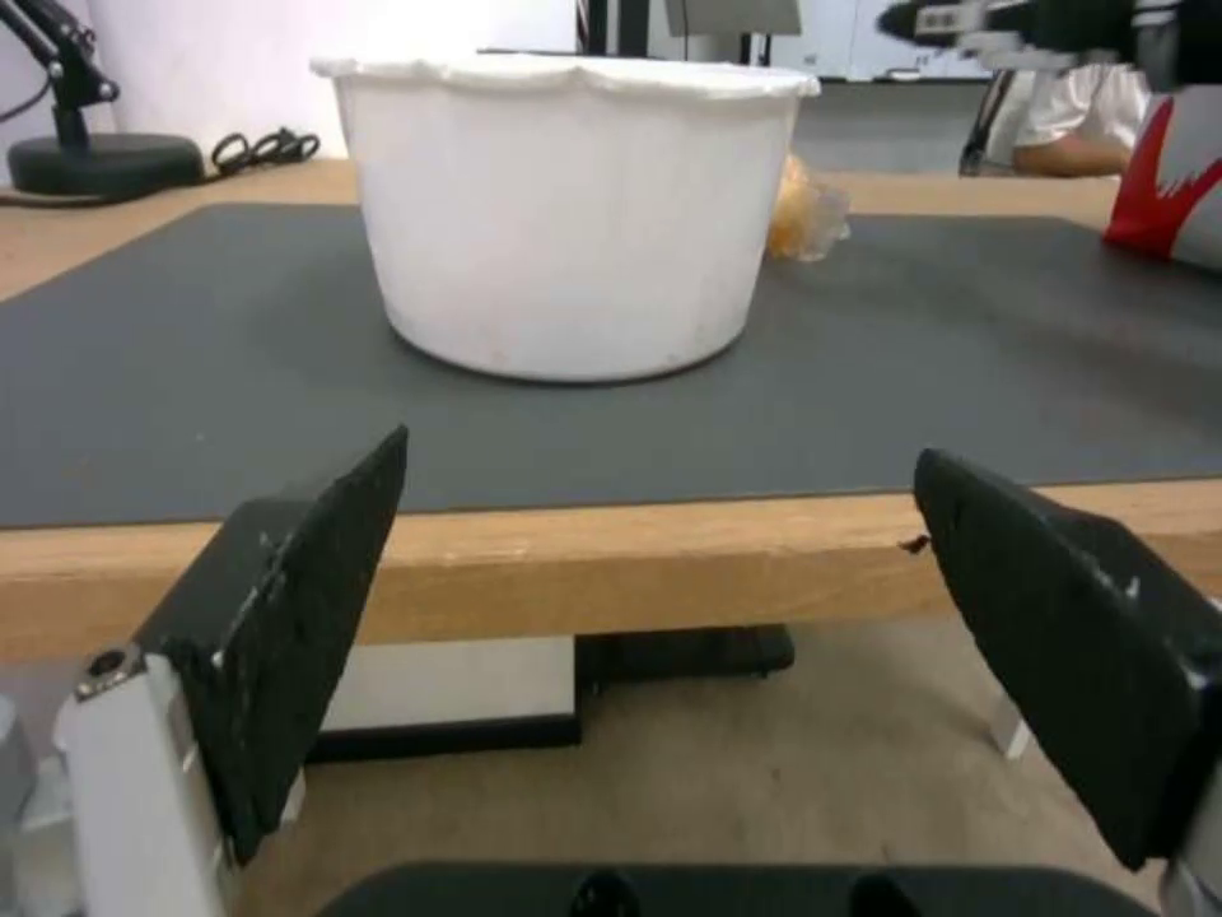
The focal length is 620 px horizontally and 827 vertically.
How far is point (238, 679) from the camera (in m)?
0.074
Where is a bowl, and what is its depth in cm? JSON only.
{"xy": [568, 212], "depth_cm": 24.0}
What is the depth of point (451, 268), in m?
0.252
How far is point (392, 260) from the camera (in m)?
0.267
